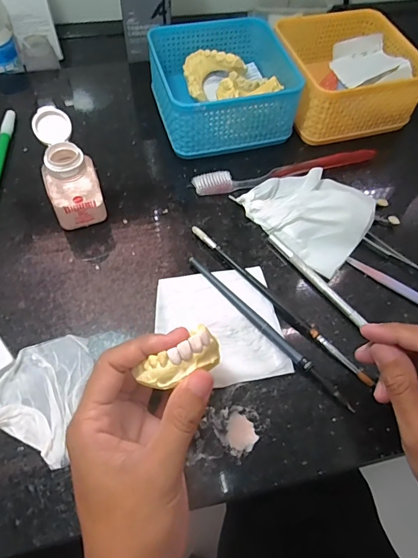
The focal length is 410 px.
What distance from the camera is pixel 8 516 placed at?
25.5 centimetres

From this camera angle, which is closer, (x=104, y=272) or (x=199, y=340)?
(x=199, y=340)

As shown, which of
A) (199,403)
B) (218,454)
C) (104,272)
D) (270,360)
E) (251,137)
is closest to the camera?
(199,403)

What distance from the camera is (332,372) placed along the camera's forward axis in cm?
30.9

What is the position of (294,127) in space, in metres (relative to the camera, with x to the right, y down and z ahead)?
(0.091, -0.160, 0.438)

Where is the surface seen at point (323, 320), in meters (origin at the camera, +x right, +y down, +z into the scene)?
(0.092, 0.033, 0.331)

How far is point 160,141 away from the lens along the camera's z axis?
0.429 meters

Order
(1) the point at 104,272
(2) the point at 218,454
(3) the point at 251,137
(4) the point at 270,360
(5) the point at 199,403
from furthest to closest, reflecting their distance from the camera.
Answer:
(3) the point at 251,137, (1) the point at 104,272, (4) the point at 270,360, (2) the point at 218,454, (5) the point at 199,403

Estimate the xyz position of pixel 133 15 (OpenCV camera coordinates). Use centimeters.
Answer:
(-8.2, -28.8, 45.3)

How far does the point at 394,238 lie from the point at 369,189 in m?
0.062

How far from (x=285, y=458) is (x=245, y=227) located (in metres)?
0.195

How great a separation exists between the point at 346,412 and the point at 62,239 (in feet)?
0.880

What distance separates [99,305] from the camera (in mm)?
330

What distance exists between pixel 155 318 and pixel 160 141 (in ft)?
0.665

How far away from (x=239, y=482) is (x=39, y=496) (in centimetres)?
12.6

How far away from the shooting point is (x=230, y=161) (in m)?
0.417

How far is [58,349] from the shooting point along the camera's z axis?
0.310 metres

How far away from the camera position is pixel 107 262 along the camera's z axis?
1.149 feet

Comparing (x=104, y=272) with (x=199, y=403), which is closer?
(x=199, y=403)

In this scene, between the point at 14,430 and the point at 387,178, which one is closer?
the point at 14,430

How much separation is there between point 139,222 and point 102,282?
0.068 m

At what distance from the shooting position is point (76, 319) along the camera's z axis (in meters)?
0.323

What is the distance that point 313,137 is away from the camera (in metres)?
0.425
